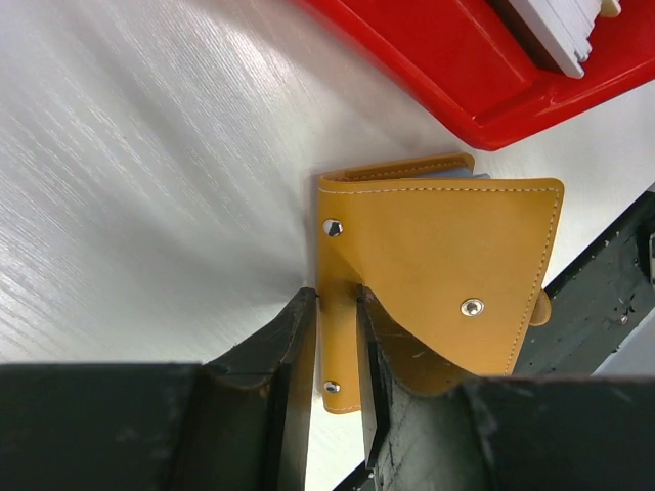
| point <341, 50> camera depth (mm) | 123 |
| depth of point <17, 79> (mm) | 90 |
| closest between point <430, 268> and point <202, 87> | point <202, 87> |
| camera-nearest of point <357, 466> and point <640, 36> | point <640, 36> |
| Euclidean point <430, 268>–point <640, 36> (mm) | 88 |
